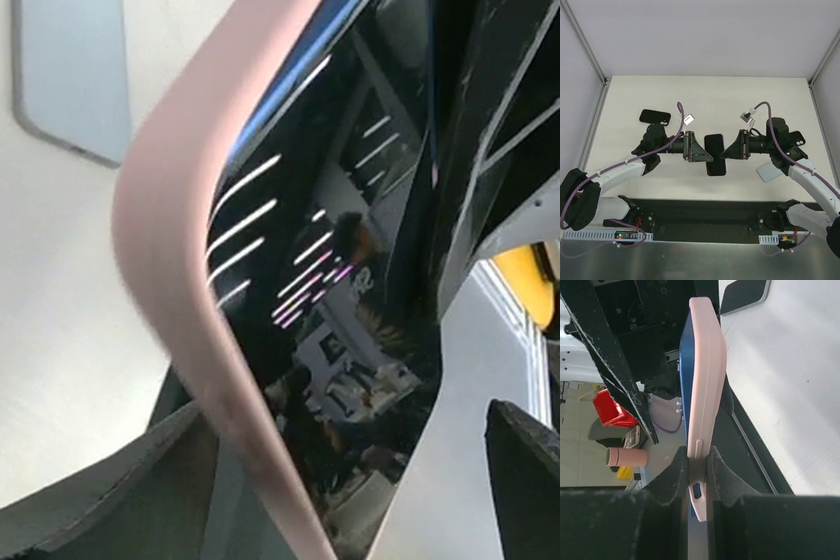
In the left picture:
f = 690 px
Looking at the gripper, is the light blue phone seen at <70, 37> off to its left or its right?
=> left
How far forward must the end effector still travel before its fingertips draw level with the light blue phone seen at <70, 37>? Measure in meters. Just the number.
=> 0.300
